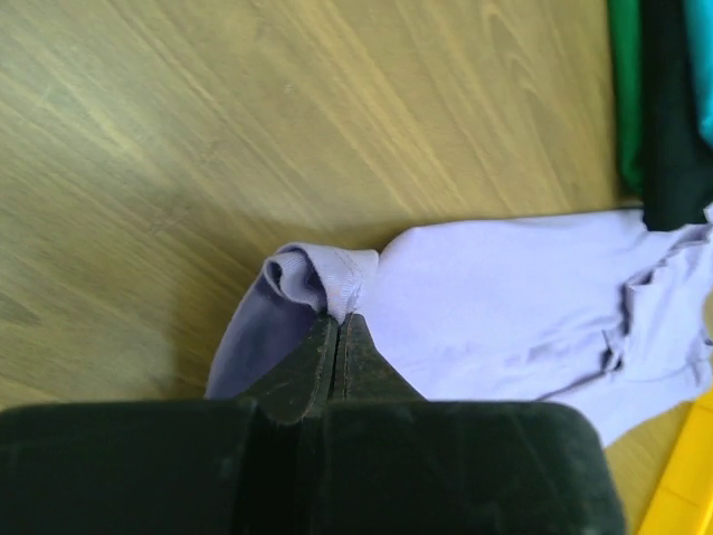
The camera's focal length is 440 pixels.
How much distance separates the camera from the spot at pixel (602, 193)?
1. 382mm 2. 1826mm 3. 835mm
1
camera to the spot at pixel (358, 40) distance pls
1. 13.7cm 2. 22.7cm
2
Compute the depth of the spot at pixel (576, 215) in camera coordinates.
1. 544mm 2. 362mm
2
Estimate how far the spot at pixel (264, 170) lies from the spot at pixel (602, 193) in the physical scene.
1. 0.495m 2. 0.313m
2
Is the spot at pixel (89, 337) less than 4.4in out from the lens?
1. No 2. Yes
1
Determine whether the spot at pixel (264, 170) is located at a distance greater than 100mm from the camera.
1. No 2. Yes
2
